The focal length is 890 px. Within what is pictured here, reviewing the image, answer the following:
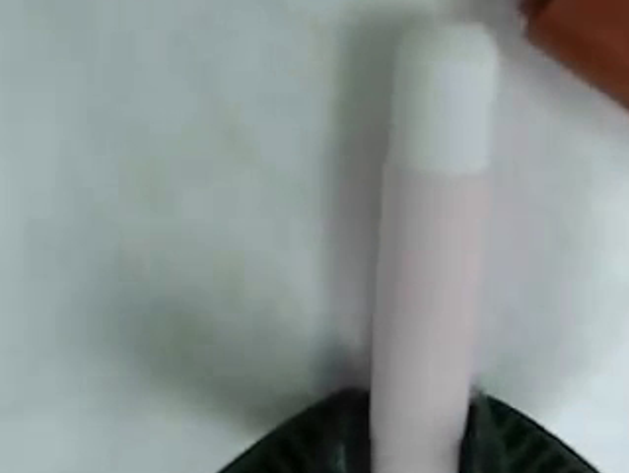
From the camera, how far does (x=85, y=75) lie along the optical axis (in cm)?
10.6

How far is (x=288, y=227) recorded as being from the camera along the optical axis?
0.112 metres

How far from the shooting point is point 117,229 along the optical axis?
113 mm

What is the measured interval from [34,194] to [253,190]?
0.082 feet

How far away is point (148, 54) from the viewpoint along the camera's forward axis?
0.345 ft

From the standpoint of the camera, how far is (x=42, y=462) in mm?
125

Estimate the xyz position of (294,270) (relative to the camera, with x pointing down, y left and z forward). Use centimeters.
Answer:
(0.4, 0.2, 11.4)

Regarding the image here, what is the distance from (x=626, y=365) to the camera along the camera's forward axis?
0.119 metres

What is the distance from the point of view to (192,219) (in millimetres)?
112

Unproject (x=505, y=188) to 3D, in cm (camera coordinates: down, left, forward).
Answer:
(-0.6, -2.4, 11.2)

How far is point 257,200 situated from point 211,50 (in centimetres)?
1.8

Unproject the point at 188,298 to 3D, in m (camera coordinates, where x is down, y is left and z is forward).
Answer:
(0.008, 0.016, 0.116)

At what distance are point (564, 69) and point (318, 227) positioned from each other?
0.035m

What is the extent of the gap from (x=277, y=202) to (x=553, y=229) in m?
0.035

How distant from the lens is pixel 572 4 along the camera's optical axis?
0.307 ft

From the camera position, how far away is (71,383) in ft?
0.395

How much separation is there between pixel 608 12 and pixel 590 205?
0.087 ft

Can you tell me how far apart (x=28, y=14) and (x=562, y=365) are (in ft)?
0.255
